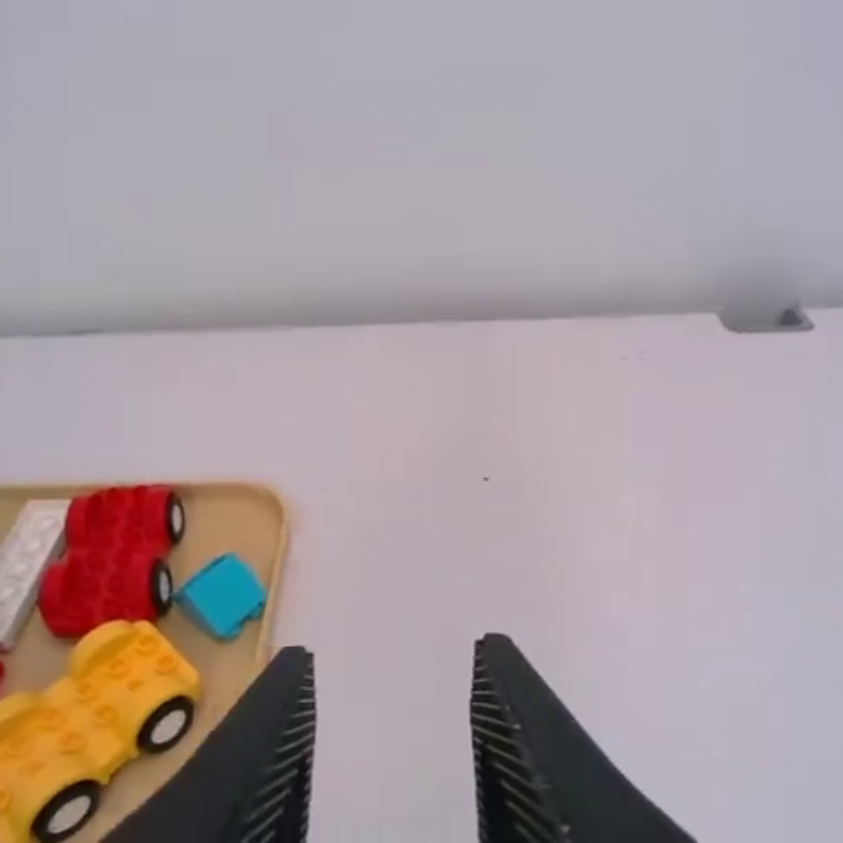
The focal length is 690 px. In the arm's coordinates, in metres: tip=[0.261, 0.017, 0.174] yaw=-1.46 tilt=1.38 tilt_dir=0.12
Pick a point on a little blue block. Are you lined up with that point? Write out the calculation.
Little blue block: pixel (223, 596)
Where the gripper would land if lowered straight down: below the picture
Error right in the picture ≈ -0.097 m
Error up in the picture ≈ 0.168 m
Picture right, in the arm's axes = (cos(yaw), sin(yaw)) = (cos(-1.46), sin(-1.46)) = (0.111, -0.994)
Picture up, in the arm's axes = (-sin(yaw), cos(yaw)) = (0.994, 0.111)
Move = error right · picture right + error up · picture up = -0.097 · (0.111, -0.994) + 0.168 · (0.994, 0.111) = (0.156, 0.115) m
Goal = tip + move = (0.261, 0.017) + (0.156, 0.115) = (0.417, 0.132) m
Distance to move = √(0.156² + 0.115²) = 0.194 m
Lined up (within 0.02 m)? 0.194 ≥ 0.02, so no
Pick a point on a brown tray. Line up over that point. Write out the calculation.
Brown tray: pixel (237, 518)
Where the gripper would land if lowered straight down: below the picture
Error right in the picture ≈ -0.106 m
Error up in the picture ≈ 0.240 m
Picture right, in the arm's axes = (cos(yaw), sin(yaw)) = (cos(-1.46), sin(-1.46)) = (0.111, -0.994)
Picture up, in the arm's axes = (-sin(yaw), cos(yaw)) = (0.994, 0.111)
Move = error right · picture right + error up · picture up = -0.106 · (0.111, -0.994) + 0.240 · (0.994, 0.111) = (0.227, 0.132) m
Goal = tip + move = (0.261, 0.017) + (0.227, 0.132) = (0.488, 0.149) m
Distance to move = √(0.227² + 0.132²) = 0.263 m
Lined up before moving (within 0.02 m)? 0.263 ≥ 0.02, so no
